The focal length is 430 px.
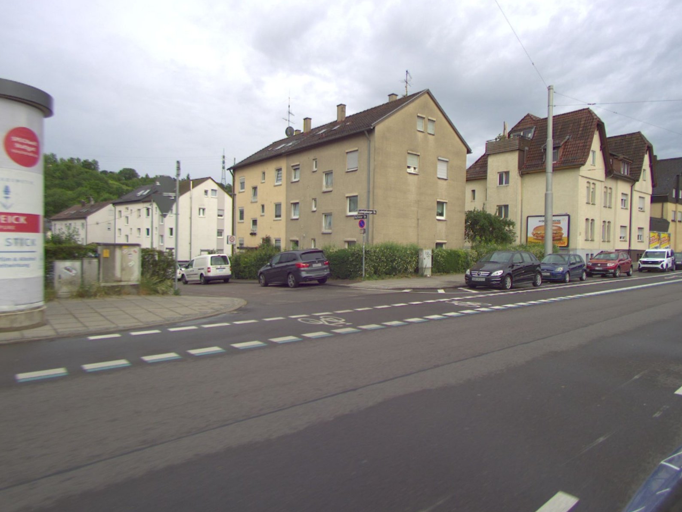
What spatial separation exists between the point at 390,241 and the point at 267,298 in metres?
9.21

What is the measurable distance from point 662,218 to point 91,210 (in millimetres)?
86414

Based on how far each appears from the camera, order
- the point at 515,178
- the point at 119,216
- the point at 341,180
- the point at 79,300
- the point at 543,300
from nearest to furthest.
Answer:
1. the point at 79,300
2. the point at 543,300
3. the point at 341,180
4. the point at 515,178
5. the point at 119,216

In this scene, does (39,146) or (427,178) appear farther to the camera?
(427,178)

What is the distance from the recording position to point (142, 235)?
60955 mm

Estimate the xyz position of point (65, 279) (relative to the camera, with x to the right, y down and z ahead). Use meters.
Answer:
(-7.34, 0.60, 11.24)

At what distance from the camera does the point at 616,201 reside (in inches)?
1651

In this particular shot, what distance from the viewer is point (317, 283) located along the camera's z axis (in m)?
19.8

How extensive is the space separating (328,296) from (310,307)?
2.71 m

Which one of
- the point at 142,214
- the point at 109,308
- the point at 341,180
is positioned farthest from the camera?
the point at 142,214

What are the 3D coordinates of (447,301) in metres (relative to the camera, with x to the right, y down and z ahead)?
(3.18, 1.29, 12.87)

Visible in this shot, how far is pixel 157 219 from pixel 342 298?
51551 millimetres

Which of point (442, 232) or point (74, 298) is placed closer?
point (74, 298)

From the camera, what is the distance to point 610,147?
38897 mm

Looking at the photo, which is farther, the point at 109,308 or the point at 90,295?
the point at 90,295

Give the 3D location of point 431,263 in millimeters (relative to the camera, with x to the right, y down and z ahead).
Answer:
(4767, 407, 22663)

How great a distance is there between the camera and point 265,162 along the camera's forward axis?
3516 cm

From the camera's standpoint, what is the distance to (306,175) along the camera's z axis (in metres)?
30.4

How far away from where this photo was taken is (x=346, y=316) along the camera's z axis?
9.82 metres

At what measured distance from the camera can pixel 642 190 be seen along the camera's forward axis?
45.5 m

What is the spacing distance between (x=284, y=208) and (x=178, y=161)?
764 inches

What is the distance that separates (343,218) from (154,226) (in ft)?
134

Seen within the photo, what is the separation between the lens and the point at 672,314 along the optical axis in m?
10.5
